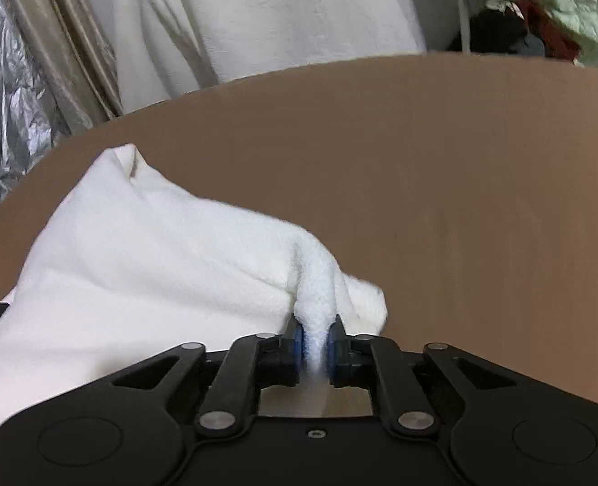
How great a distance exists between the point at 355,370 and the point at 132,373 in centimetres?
6.1

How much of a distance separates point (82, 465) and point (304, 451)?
0.130 ft

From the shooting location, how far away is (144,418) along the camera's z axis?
0.179 ft

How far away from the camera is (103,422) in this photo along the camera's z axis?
0.167 feet

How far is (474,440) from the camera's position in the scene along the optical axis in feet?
0.15

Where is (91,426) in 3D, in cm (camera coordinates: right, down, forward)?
(-4.0, 3.5, 4.9)

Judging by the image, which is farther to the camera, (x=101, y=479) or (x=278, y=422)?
(x=278, y=422)

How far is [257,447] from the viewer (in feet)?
0.17

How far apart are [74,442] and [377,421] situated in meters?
0.06

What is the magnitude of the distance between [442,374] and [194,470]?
5.9cm

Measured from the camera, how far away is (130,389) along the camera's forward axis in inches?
2.50

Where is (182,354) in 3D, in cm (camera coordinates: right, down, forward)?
(-3.2, 3.1, 8.6)

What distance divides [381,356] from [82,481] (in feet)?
0.25

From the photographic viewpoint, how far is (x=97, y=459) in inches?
1.63

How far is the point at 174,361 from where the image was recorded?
0.09 metres

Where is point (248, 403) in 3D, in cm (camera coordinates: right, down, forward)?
(-1.1, 3.3, 6.3)

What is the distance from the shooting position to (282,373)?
0.298ft

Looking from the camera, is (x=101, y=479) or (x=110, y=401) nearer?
(x=101, y=479)

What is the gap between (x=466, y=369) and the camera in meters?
0.08
